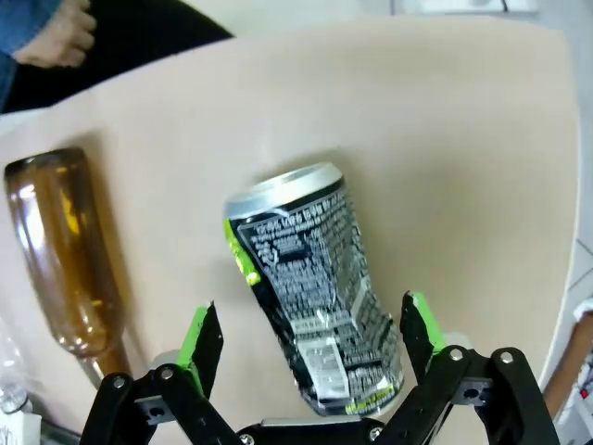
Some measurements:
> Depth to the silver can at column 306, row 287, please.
approximately 12.5 cm
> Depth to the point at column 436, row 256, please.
approximately 15.7 cm
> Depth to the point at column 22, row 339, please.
approximately 25.3 cm
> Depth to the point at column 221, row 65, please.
approximately 14.7 cm
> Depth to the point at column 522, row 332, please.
approximately 16.1 cm
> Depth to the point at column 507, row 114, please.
approximately 13.1 cm
